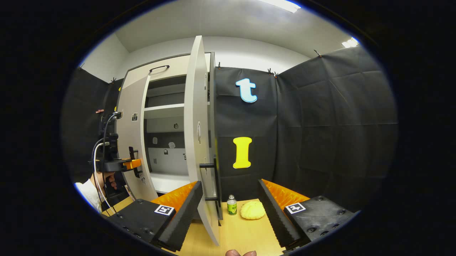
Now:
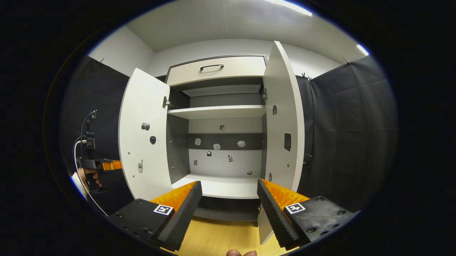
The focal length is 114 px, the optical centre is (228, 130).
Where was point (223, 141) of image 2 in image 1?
[177, 139]
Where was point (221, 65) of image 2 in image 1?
[167, 66]
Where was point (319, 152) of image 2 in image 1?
[284, 148]
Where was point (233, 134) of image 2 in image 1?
hidden
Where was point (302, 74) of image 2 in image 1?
[268, 70]
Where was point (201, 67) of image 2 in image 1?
[150, 69]
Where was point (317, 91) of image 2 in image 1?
[282, 87]
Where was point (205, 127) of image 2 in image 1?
[160, 126]
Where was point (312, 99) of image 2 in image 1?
[276, 94]
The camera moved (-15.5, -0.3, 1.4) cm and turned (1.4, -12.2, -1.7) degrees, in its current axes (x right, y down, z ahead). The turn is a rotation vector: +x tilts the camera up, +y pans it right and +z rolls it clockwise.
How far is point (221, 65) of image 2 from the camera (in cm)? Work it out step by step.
In image 1: (167, 66)
Lens distortion: too large to triangulate
Estimated depth ≈ 45.0 cm
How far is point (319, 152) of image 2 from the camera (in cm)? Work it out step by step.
In image 1: (284, 148)
Lens distortion: too large to triangulate
Estimated depth ≈ 79.5 cm
